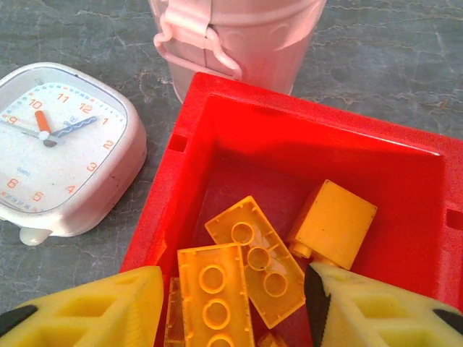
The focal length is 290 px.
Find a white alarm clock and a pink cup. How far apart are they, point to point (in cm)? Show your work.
White alarm clock: pixel (61, 144), depth ≈ 16.2 cm
Pink cup: pixel (239, 37), depth ≈ 11.7 cm
Difference in the image plane ≈ 10.7 cm
Depth difference = 16.2 - 11.7 = 4.5 cm
Distance = sqrt(difference in the image plane^2 + depth difference^2) = sqrt(10.7^2 + 4.5^2) = 11.6 cm
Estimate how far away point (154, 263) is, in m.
0.106
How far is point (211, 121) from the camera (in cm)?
13.6
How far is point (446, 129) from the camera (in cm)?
20.4
